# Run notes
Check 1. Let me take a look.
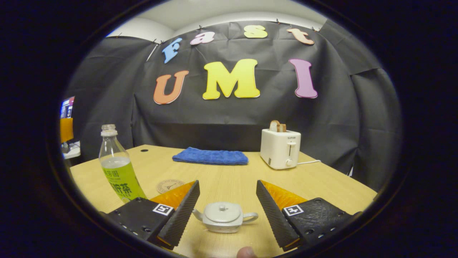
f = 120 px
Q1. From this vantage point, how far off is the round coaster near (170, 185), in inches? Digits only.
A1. 10.6

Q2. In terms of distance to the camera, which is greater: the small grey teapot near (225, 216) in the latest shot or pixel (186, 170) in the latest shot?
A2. pixel (186, 170) in the latest shot

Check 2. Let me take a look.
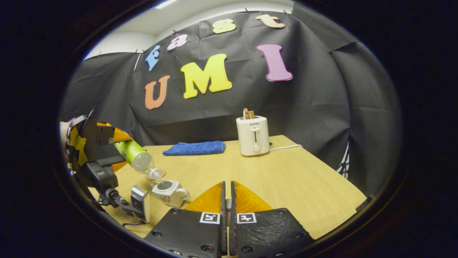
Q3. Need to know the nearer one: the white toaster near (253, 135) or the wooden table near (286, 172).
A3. wooden table

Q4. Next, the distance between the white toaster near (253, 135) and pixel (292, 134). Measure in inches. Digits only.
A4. 13.6

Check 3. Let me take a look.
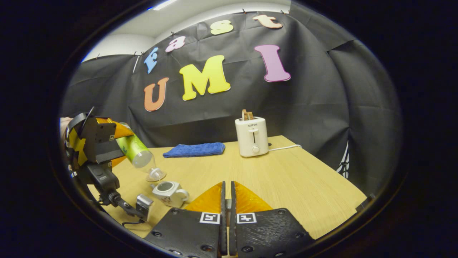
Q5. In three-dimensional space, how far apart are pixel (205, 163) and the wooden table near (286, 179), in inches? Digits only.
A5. 12.7

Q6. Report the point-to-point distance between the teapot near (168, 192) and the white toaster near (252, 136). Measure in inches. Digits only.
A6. 14.0

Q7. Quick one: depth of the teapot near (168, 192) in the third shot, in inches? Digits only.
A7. 6.9

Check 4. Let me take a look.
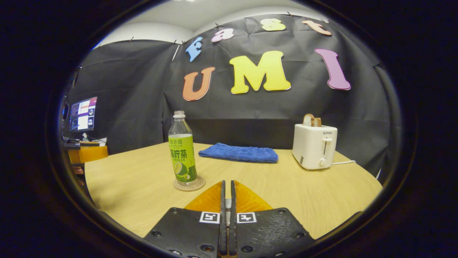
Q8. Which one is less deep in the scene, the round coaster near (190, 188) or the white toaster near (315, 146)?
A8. round coaster

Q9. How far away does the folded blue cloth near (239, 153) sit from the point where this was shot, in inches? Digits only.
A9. 19.1

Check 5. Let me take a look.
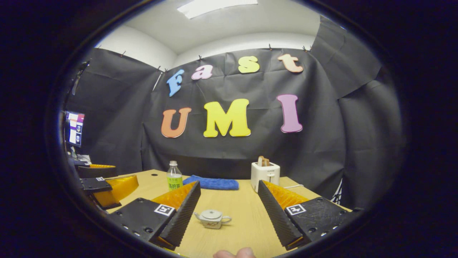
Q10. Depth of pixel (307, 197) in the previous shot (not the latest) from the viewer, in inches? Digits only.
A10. 6.8

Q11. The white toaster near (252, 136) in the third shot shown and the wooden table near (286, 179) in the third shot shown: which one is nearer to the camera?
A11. wooden table

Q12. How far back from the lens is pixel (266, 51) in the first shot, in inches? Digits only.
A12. 22.7

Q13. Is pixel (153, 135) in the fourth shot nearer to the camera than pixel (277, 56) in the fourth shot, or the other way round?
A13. pixel (277, 56) in the fourth shot

